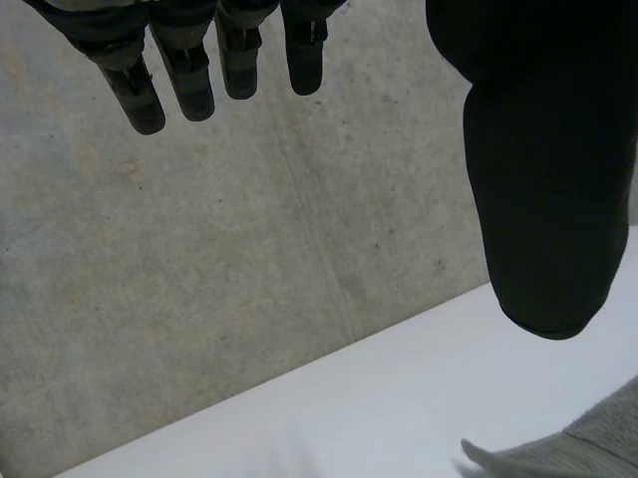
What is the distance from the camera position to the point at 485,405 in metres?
0.47

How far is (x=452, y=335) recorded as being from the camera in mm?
642

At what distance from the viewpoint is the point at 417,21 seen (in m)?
0.72

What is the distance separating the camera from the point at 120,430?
0.62 meters

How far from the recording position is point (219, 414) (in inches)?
24.23

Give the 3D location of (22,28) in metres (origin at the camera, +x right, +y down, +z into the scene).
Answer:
(-0.427, -0.308, 0.558)

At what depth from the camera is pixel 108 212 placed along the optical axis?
0.60 meters

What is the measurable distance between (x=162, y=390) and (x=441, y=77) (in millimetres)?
745

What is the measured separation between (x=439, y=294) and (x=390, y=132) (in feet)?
1.05

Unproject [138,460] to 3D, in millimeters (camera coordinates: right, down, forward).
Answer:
(-263, 316, 561)

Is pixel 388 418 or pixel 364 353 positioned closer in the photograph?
pixel 388 418

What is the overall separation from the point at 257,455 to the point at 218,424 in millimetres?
120

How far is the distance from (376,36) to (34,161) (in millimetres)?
593

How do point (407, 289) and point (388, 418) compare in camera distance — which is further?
point (407, 289)

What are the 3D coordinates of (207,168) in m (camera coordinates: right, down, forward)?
(-0.182, -0.120, 0.634)

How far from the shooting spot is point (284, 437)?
1.686ft

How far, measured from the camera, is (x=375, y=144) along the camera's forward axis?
0.71 m

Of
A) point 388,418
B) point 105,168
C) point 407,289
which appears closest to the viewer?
point 388,418

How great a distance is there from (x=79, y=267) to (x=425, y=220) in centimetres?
59.2

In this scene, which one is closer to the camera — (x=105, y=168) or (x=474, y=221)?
(x=105, y=168)

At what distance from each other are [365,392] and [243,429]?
0.18 metres

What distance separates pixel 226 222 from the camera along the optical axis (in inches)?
25.46

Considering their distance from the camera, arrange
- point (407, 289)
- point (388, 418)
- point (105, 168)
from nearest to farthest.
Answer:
point (388, 418) → point (105, 168) → point (407, 289)
